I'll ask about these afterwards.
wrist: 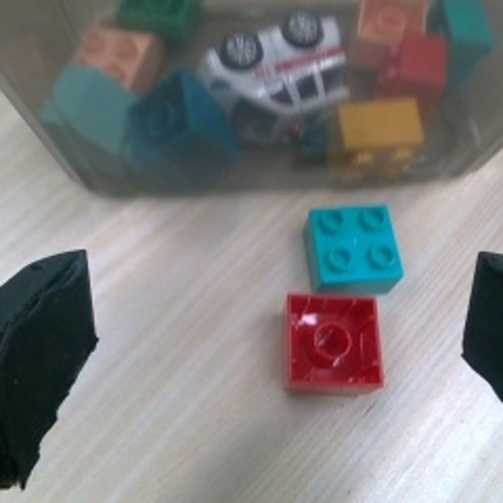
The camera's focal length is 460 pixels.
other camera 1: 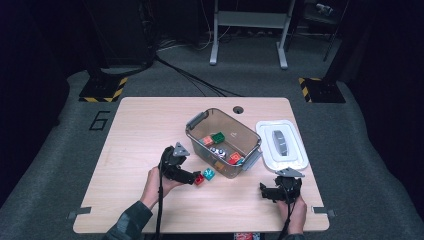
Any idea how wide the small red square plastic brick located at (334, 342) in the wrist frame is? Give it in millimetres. 32 mm
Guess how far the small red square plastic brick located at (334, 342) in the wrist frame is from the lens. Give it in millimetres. 161 mm
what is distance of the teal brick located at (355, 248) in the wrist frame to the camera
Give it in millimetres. 175 mm
